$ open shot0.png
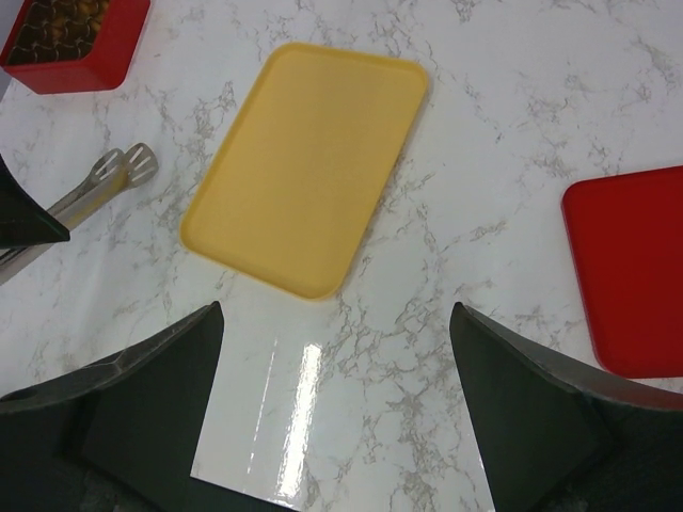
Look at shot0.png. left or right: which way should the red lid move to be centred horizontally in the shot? Left.
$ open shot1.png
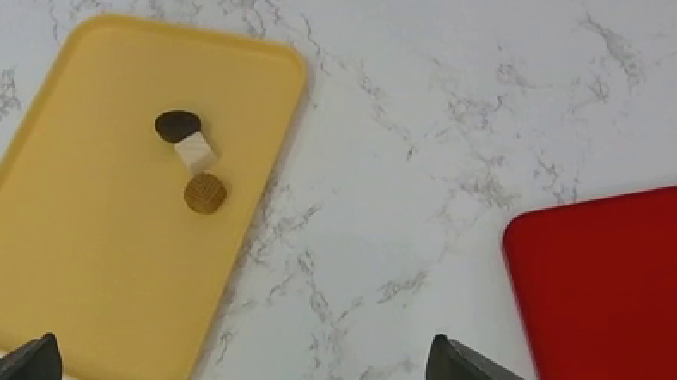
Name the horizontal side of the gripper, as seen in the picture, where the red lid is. Right.
